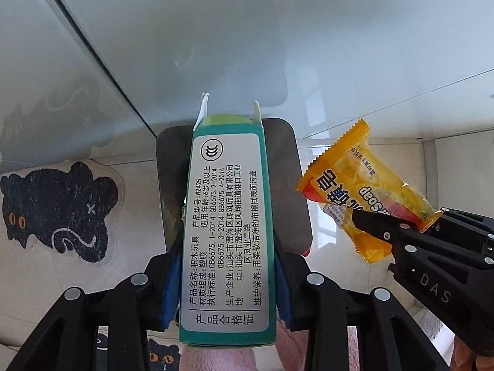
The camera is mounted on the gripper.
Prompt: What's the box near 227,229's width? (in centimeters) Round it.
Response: 4 cm

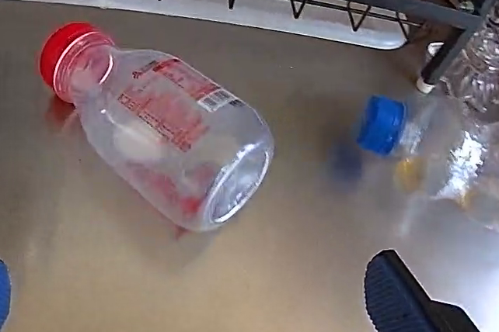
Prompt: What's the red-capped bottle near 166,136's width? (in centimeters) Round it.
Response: 5 cm

